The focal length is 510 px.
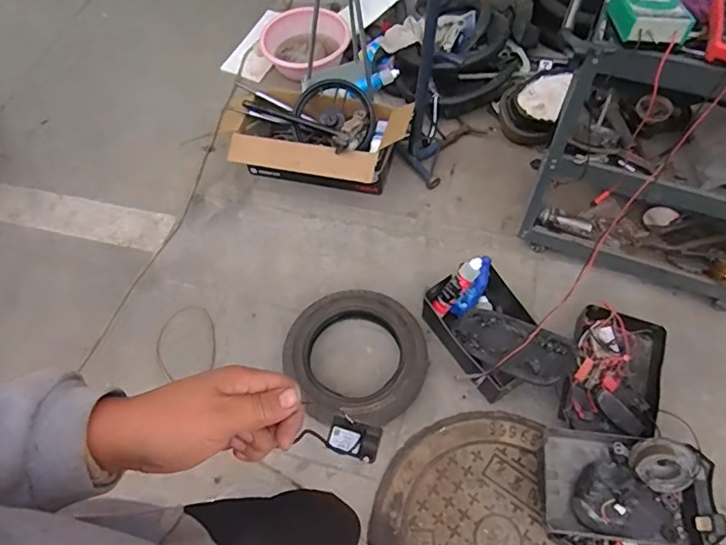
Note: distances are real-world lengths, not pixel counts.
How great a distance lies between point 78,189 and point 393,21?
1298mm

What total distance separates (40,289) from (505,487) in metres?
1.446

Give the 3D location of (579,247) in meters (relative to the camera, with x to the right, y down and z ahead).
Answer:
(0.623, -0.072, 1.461)

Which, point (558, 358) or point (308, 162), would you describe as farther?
point (308, 162)

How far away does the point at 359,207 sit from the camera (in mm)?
1617

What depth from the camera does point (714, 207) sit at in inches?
46.06

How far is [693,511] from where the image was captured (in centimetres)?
109.1

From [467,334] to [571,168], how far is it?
481mm

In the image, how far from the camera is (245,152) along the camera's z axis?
59.68 inches

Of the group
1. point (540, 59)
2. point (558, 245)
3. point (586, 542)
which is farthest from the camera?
point (540, 59)

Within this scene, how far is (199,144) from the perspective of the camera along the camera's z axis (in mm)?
1745

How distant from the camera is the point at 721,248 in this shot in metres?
1.424

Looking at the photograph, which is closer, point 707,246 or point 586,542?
point 586,542

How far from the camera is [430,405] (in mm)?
1318

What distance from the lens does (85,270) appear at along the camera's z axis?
1.553m

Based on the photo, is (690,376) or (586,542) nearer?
(586,542)

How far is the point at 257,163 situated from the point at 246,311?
44.6cm

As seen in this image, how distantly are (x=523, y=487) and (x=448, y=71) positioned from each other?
1.335 m

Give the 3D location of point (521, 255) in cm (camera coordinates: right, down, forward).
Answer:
(47.6, -5.0, 152.4)

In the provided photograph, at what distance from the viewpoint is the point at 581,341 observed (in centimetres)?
138.1

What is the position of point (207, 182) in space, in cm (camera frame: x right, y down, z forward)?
(-50.5, -29.3, 165.6)

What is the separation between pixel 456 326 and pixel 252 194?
776 mm

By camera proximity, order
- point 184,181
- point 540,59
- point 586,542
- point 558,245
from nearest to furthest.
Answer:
point 586,542, point 558,245, point 184,181, point 540,59
